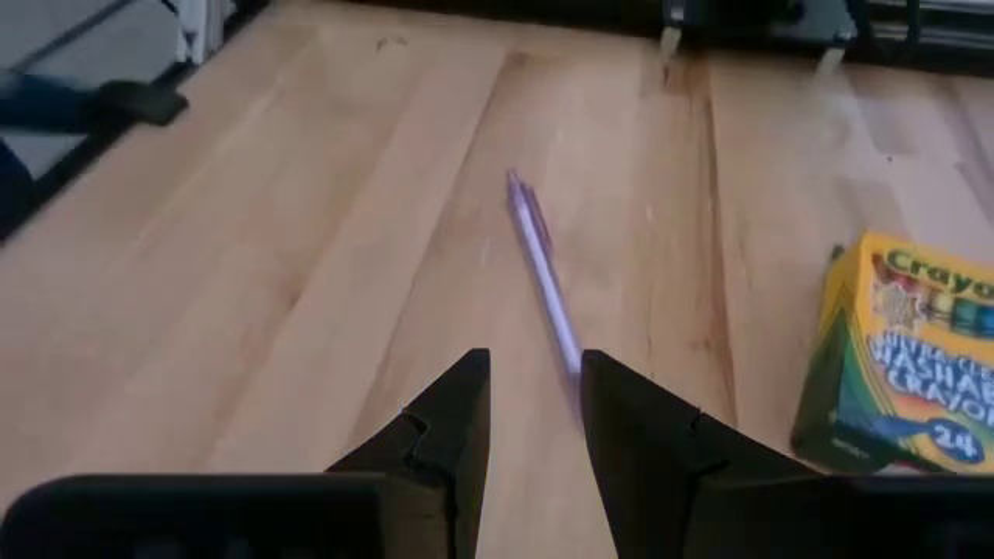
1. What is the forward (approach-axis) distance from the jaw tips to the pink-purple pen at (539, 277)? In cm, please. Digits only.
11.9
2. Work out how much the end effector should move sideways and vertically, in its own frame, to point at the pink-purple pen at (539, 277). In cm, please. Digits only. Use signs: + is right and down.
[1.0, 2.1]
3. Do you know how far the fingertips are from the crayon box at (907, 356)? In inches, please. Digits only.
6.1
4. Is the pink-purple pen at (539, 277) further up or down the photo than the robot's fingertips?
up
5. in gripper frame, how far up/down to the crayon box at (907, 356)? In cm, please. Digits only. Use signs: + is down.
3.1
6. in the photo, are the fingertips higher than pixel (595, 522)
yes
